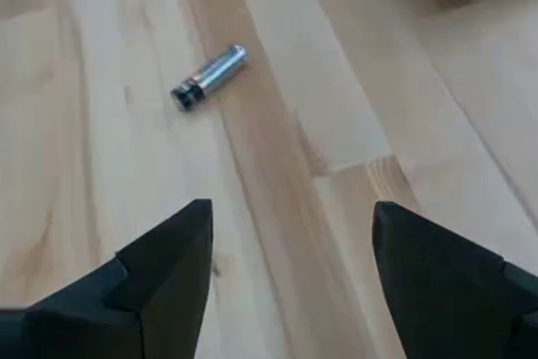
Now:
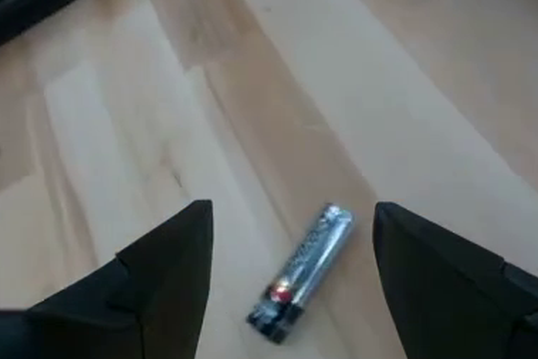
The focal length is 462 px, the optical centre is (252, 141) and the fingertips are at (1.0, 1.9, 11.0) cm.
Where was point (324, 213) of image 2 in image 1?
[231, 46]
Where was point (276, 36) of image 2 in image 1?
out of view
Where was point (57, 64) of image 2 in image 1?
out of view
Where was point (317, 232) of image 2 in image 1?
[223, 54]
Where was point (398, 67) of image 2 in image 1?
out of view
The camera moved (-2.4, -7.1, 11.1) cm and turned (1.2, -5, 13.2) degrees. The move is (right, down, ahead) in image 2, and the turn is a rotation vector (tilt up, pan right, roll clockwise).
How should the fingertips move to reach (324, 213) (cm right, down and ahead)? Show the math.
In image 1: (231, 46)
Lens distortion: small
With the camera's turn undone = (231, 46) rotated by (-1.2, 5, -13.2) degrees = (251, 59)
Parallax in y = 59 - 213 = -154 px
Pixels from centre = 59 - 141 = -82 px
Depth = (focal length × move down - pixels from centre × move ahead) / parallax = (462 × (-7.1) - (-82) × 11.1) / (-154) = (-3280.2 - (-910.2)) / (-154) = -2370 / (-154) = 15.4 cm
Right of the camera = (x - centre x) × depth / focal length = (324 - 252) × 15.4 / 462 = 2.4 cm
Down from the camera = (y - centre y) × depth / focal length = (213 - 141) × 15.4 / 462 = 2.4 cm
From the fingertips = (right, down, depth) - fingertips = (2.4, 2.4, 15.4) - (1.0, 1.9, 11.0) = (1.4, 0.5, 4.4) cm
Would closing now pinch that exact spot? no
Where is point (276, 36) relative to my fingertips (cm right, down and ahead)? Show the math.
In image 1: out of view, so can't triangulate
Estimated depth ≈ 21.9 cm
Right of the camera = (x - centre x) × depth / focal length = (276 - 252) × 21.9 / 462 = 1.1 cm
Down from the camera = (y - centre y) × depth / focal length = (36 - 141) × 21.9 / 462 = -5.0 cm
From the fingertips = (right, down, depth) - fingertips = (1.1, -5.0, 21.9) - (1.0, 1.9, 11.0) = (0.1, -6.9, 10.9) cm
Would closing now pinch that exact spot? no
